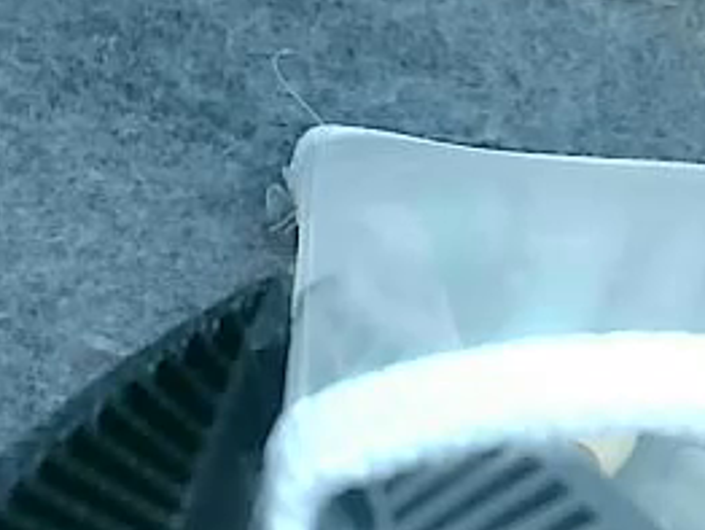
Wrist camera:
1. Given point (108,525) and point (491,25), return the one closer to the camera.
point (108,525)
